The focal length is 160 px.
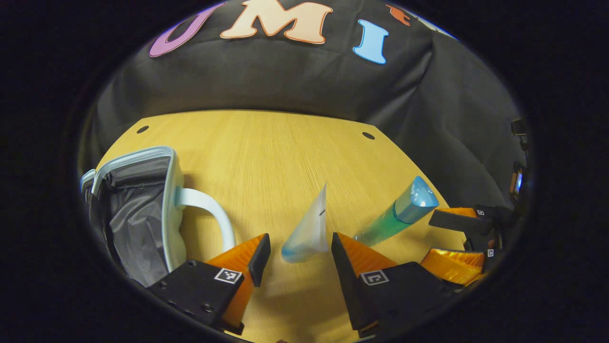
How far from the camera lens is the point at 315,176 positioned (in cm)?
30.0

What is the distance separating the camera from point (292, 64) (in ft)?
1.266

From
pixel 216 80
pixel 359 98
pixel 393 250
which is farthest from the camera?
pixel 359 98

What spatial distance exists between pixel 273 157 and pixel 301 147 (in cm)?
8.7

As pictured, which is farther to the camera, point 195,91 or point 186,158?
point 195,91

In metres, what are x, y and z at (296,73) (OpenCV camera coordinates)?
(-0.028, -0.386, 0.416)

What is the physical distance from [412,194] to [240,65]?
0.567 metres

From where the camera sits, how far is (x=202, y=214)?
18.2 cm

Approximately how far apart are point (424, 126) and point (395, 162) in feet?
1.043

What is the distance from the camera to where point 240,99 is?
1.466 feet

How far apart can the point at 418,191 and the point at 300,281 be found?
18.0 centimetres

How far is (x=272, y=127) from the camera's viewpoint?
0.419 m

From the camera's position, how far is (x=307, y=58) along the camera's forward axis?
0.378 meters

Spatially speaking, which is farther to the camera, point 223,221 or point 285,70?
point 285,70

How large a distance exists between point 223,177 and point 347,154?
1.009 feet

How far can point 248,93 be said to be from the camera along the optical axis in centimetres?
43.5

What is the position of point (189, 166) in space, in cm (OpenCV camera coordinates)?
(-23.0, -1.6, 24.1)

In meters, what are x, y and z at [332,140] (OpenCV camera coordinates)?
(0.085, -0.109, 0.436)

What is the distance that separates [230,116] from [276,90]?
0.615ft

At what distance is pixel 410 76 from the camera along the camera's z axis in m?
0.471

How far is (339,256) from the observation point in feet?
0.356

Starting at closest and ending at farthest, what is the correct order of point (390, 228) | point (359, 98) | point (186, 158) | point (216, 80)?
point (390, 228) < point (186, 158) < point (216, 80) < point (359, 98)

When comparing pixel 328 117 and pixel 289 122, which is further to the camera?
pixel 328 117
